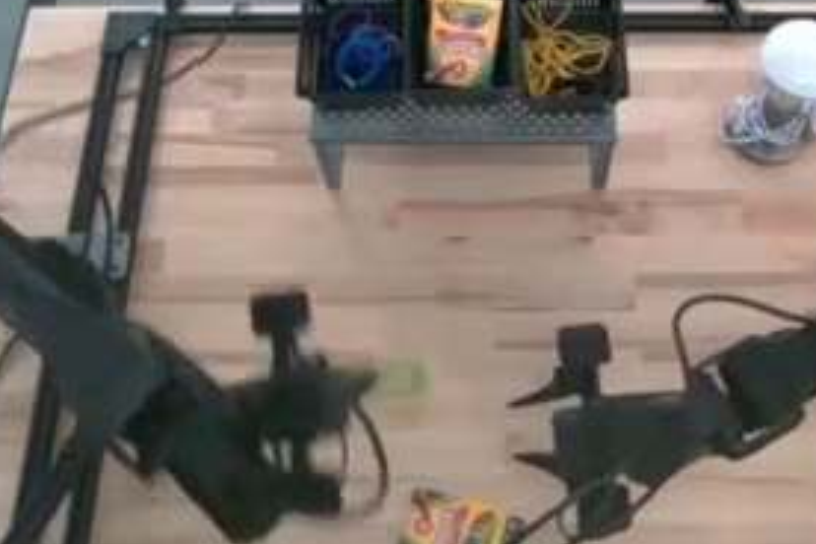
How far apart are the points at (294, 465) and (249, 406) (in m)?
0.082
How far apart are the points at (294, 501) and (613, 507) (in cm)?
27.9
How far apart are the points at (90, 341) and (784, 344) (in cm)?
51.9
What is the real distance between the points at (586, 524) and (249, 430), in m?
0.309
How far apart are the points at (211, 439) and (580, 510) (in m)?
0.340
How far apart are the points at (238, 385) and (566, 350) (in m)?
0.289
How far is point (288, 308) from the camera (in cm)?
76.0
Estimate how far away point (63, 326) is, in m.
0.647
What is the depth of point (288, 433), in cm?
71.6
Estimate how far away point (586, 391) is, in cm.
86.0
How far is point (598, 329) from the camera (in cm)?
87.1
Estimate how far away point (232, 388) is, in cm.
72.6
